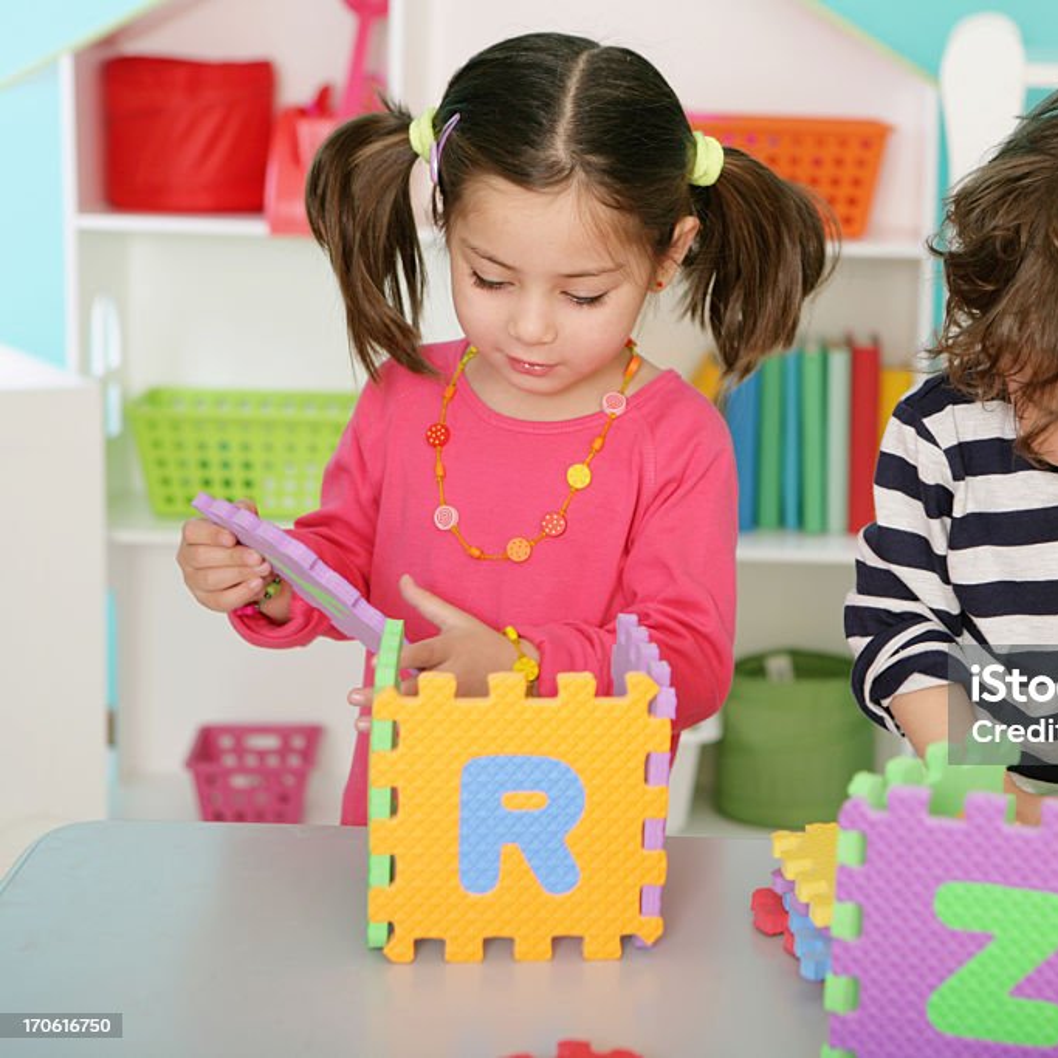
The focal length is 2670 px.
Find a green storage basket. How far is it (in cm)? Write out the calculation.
Pixel: (237, 446)
Opposite edges: (138, 448), (335, 445)
Size in the image = sqrt((335 - 138)^2 + (448 - 445)^2) = 197 px
Physical size ≈ 17.7 cm
Distance from the camera = focal length * physical size / size in the image = 2670 * 17.7 / 197 = 239.9 cm
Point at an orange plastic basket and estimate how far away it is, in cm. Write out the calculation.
Pixel: (812, 155)
Opposite edges: (690, 115), (874, 182)
Size in the image = sqrt((874 - 690)^2 + (182 - 115)^2) = 196 px
Physical size ≈ 17.4 cm
Distance from the camera = focal length * physical size / size in the image = 2670 * 17.4 / 196 = 237.0 cm
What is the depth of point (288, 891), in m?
1.491
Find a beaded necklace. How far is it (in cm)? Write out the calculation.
Pixel: (573, 474)
Opposite edges: (439, 529), (638, 370)
Size in the image = sqrt((638 - 439)^2 + (529 - 370)^2) = 255 px
Physical size ≈ 16.3 cm
Distance from the camera = focal length * physical size / size in the image = 2670 * 16.3 / 255 = 170.7 cm
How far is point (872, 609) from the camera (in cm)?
164.0
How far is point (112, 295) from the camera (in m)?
2.479
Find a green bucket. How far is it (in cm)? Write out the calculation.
Pixel: (790, 739)
Opposite edges: (769, 824), (812, 652)
Size in the image = sqrt((812 - 769)^2 + (824 - 652)^2) = 177 px
Physical size ≈ 16.5 cm
Distance from the camera = focal length * physical size / size in the image = 2670 * 16.5 / 177 = 248.9 cm
